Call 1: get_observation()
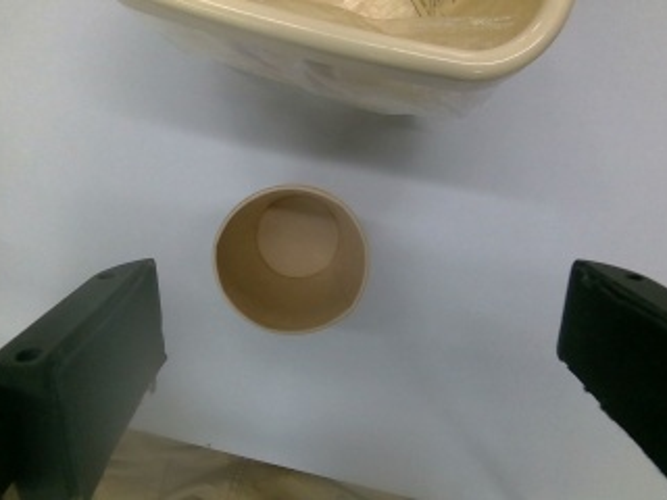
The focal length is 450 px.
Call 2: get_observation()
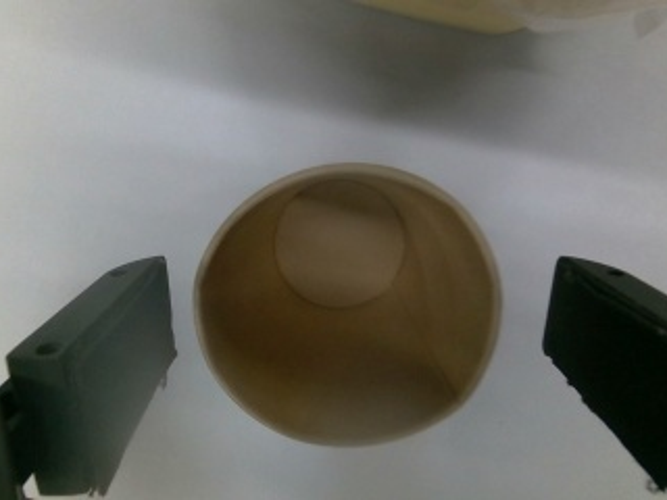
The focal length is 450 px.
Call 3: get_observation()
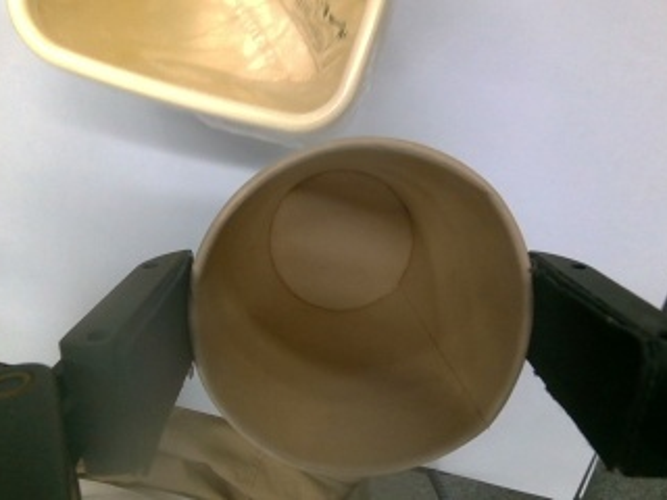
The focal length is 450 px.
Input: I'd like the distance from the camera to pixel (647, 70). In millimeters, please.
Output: I'd say 352 mm.
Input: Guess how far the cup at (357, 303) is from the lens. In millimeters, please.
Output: Maybe 185 mm.
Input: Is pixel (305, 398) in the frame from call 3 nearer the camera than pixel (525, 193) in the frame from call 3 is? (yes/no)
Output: yes
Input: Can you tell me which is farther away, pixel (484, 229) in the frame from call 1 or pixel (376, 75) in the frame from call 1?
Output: Pixel (484, 229) in the frame from call 1 is farther.
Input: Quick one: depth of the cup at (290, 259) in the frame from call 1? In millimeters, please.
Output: About 290 mm from the camera.
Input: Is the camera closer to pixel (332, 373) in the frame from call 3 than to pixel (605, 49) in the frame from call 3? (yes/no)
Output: yes
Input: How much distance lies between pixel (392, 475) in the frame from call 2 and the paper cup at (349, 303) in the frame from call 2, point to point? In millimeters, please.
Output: Looks like 90 mm.
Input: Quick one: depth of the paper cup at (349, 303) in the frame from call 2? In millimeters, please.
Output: Looks like 188 mm.
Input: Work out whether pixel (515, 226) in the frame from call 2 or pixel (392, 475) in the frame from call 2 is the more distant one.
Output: Pixel (392, 475) in the frame from call 2, by depth.
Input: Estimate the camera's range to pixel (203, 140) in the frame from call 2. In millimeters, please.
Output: 175 mm from the camera.
